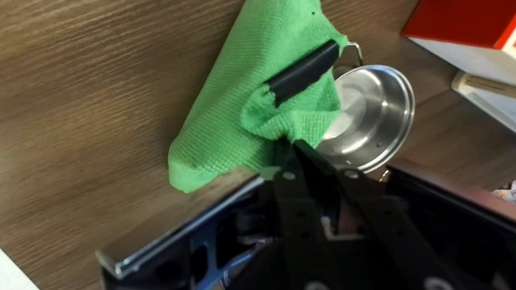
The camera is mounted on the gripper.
Checking: how far is the black strip from my camera right now? I need it in meters. Round it.

0.17 meters

Which is farther out, the steel pot or the cloth?

the steel pot

Is the black strip more than 0.03 meters wide, edge to edge?

no

